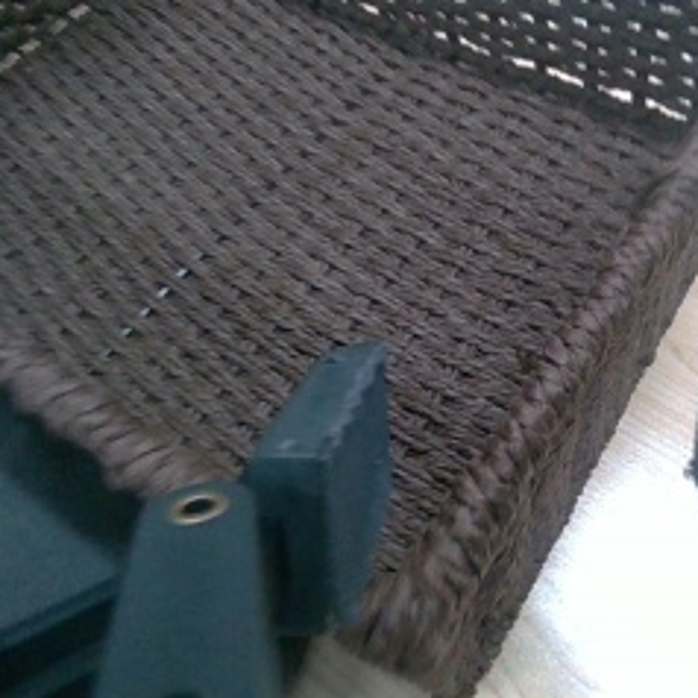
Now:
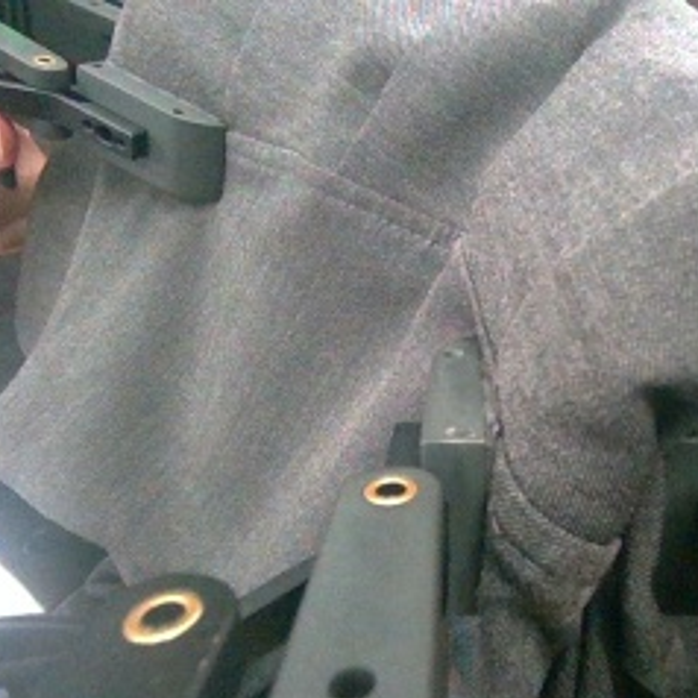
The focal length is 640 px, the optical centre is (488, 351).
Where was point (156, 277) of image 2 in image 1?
out of view
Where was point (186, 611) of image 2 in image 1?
on the gripper
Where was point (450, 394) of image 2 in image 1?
moved
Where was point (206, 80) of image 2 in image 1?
out of view
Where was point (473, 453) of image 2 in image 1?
moved
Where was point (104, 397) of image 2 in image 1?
out of view
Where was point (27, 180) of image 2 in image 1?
out of view
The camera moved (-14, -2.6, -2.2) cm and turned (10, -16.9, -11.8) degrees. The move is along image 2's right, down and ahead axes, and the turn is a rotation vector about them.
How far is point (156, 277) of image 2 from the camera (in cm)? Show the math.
In image 1: out of view, so can't triangulate
Depth by eye ~ 17.0 cm
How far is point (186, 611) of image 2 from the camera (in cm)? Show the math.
In image 1: it moves with the camera, so can't triangulate
Depth by eye ~ 5.5 cm
